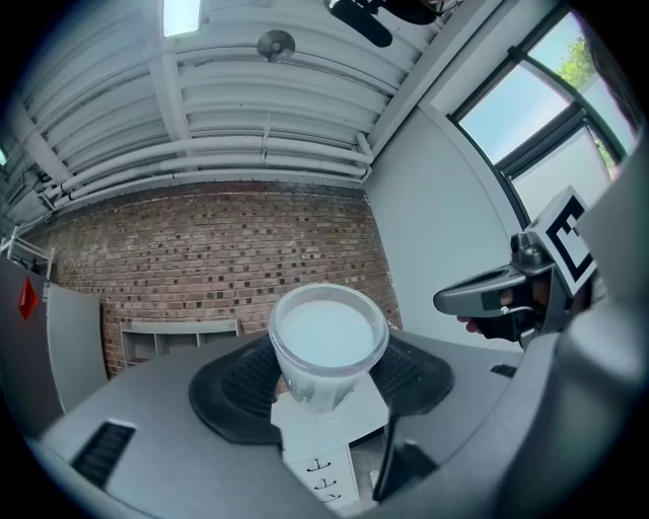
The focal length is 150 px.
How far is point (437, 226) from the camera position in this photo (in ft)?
3.516

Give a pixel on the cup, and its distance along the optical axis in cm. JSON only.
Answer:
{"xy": [327, 344], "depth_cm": 6.2}

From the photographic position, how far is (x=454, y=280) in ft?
3.126

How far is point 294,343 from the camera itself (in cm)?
6.3

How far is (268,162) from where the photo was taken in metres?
1.092

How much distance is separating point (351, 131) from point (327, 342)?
1868mm

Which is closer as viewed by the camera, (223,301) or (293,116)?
(223,301)

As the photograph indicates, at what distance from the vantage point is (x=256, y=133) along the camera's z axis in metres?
1.097

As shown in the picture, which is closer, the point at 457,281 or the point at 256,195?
the point at 457,281

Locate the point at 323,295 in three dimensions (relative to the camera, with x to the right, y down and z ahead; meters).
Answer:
(0.000, 0.021, 0.085)

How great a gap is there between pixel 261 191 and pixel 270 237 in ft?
1.596

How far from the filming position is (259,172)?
118.3 cm

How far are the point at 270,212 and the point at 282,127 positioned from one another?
823 mm

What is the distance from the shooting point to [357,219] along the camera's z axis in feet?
5.089

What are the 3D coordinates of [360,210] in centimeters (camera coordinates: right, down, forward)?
(39.9, -52.0, 161.3)

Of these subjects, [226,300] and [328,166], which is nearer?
[226,300]

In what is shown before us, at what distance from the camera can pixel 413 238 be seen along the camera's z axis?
4.177 feet

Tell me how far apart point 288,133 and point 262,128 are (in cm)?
25.1
